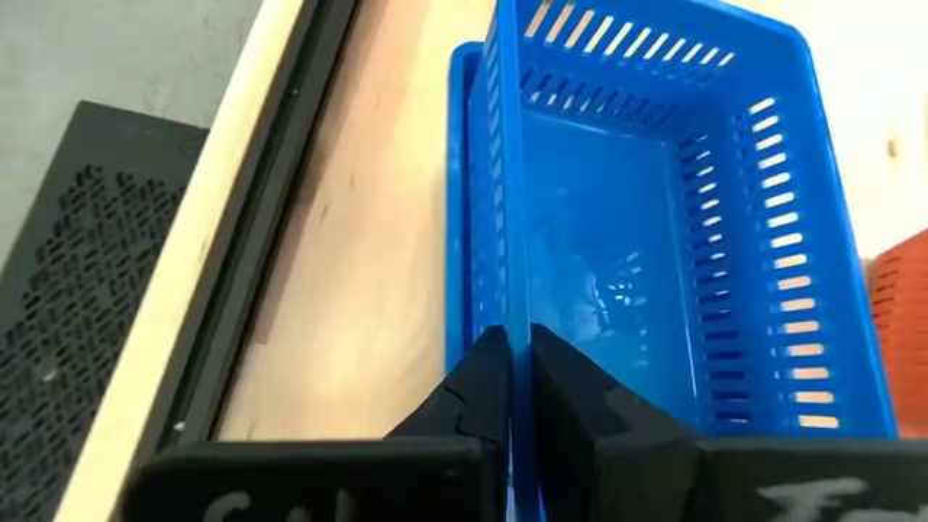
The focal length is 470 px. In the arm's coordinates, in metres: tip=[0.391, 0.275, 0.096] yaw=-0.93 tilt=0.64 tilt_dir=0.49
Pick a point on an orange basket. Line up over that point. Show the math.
Orange basket: pixel (896, 273)
Where the gripper would land: (468, 372)
Error right in the image ≈ 0.202 m
Error up in the image ≈ 0.044 m
Image right, in the arm's axes = (cos(yaw), sin(yaw)) = (cos(-0.93), sin(-0.93)) = (0.598, -0.802)
Image up, in the arm's axes = (-sin(yaw), cos(yaw)) = (0.802, 0.598)
Move = error right × image right + error up × image up = 0.202 × (0.598, -0.802) + 0.044 × (0.802, 0.598) = (0.156, -0.136) m
New position = tip + move = (0.391, 0.275) + (0.156, -0.136) = (0.547, 0.139) m
Length of the move = √(0.156² + (-0.136)²) = 0.207 m
Already lined up (within 0.02 m)? 0.207 ≥ 0.02, so no
